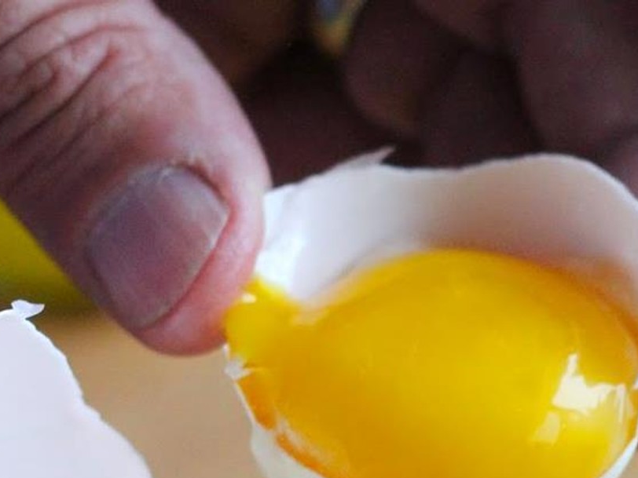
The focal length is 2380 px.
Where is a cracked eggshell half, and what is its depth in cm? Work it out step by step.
Position in the image: (472, 220)
Edges: (253, 449), (605, 173)
Size in pixels = √((605 − 253)² + (449 − 173)²) = 447 px
Real size ≈ 4.6 cm
Depth = focal length × real size ÷ size in pixels = 2380 × 4.6 ÷ 447 = 24.5 cm
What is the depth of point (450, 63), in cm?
32.5
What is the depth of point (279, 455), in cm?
23.0
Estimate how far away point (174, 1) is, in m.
0.33
